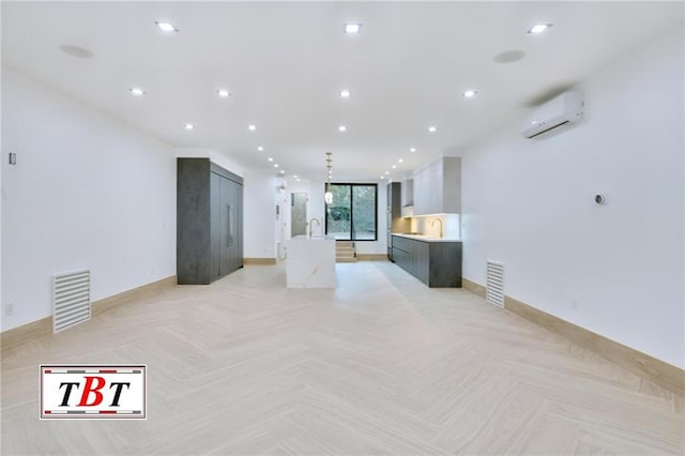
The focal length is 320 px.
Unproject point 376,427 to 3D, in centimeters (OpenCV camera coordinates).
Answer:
(22, 129, 205)

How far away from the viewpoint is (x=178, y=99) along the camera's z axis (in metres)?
4.02

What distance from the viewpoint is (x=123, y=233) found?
16.8 feet

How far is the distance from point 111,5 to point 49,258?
9.99 feet

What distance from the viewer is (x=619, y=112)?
306 centimetres

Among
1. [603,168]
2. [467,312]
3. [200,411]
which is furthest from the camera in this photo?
[467,312]

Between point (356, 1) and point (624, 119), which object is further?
point (624, 119)

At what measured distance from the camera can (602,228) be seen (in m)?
3.24

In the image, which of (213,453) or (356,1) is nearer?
(213,453)

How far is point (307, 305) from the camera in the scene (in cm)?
510

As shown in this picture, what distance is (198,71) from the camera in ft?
10.7

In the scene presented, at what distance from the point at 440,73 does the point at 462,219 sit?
3.98 metres

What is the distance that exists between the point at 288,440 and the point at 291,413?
0.89ft

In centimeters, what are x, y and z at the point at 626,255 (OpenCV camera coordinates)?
(266, 26, 297)

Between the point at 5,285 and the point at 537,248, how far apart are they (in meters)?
6.15

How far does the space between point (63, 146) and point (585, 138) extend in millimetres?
6144

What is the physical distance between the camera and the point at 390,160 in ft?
25.5

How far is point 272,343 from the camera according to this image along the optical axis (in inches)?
137

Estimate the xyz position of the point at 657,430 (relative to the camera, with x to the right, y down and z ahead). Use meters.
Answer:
(2.03, 1.30, 2.04)

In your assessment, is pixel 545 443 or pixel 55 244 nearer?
pixel 545 443

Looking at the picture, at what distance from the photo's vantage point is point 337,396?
7.88ft

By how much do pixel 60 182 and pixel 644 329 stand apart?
6399mm

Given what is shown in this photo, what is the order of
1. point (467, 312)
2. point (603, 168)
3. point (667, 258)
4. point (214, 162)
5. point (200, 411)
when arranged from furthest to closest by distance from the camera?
point (214, 162) → point (467, 312) → point (603, 168) → point (667, 258) → point (200, 411)
